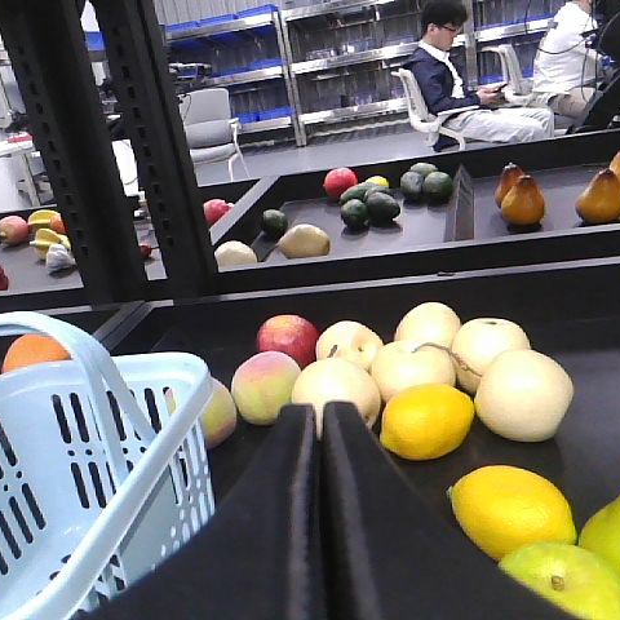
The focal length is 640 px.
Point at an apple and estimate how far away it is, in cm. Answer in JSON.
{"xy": [481, 339], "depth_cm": 63.6}
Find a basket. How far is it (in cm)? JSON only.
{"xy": [56, 483], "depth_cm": 54.3}
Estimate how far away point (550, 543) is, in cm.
37.9
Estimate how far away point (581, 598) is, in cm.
33.8
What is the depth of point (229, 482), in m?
0.593
